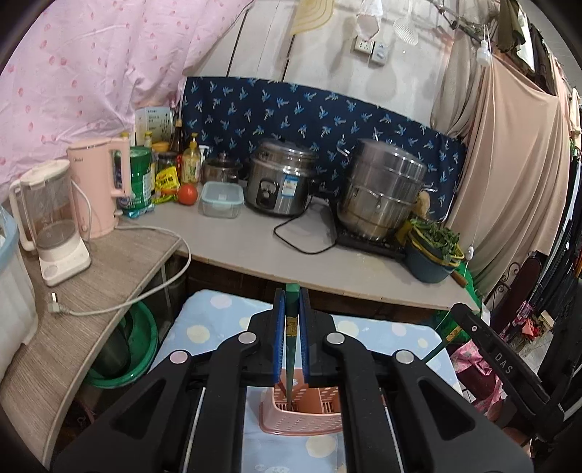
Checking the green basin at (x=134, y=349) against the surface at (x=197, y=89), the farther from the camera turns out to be the surface at (x=197, y=89).
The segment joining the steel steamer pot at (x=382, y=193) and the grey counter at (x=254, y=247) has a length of 42.7 cm.
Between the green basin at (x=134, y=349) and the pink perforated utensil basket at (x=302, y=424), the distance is 59.1 cm.
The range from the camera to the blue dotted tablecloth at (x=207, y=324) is 41.9 cm.
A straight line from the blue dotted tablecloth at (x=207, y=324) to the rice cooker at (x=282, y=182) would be 51.3 cm long.
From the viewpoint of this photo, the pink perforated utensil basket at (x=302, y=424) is 21.4 cm away.
